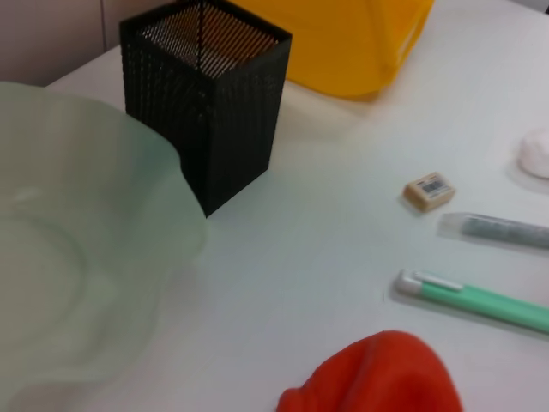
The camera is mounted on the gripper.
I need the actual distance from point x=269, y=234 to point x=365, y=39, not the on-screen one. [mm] roughly 176 mm
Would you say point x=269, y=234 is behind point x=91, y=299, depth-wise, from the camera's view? yes
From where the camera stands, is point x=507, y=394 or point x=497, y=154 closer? point x=507, y=394
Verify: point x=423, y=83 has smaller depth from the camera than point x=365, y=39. no
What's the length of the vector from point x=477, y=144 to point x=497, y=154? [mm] roughly 17 mm
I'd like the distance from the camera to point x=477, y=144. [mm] roughly 443 mm
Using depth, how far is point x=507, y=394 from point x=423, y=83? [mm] roughly 304 mm
